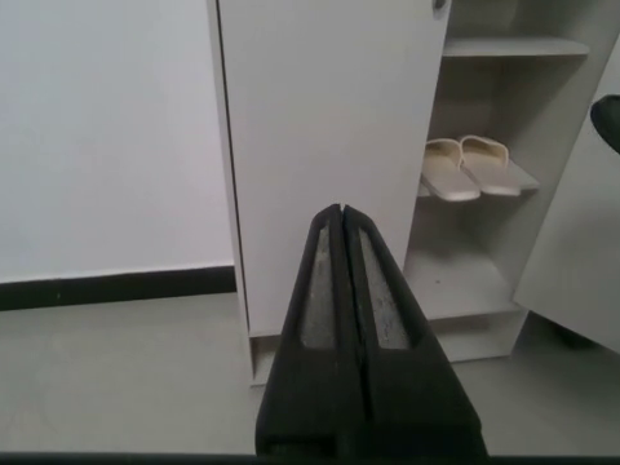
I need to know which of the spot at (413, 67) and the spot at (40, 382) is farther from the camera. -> spot at (40, 382)
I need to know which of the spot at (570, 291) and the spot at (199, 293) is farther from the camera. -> spot at (199, 293)
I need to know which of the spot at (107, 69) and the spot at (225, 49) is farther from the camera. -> spot at (107, 69)
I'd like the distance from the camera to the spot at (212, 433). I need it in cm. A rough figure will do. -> 58
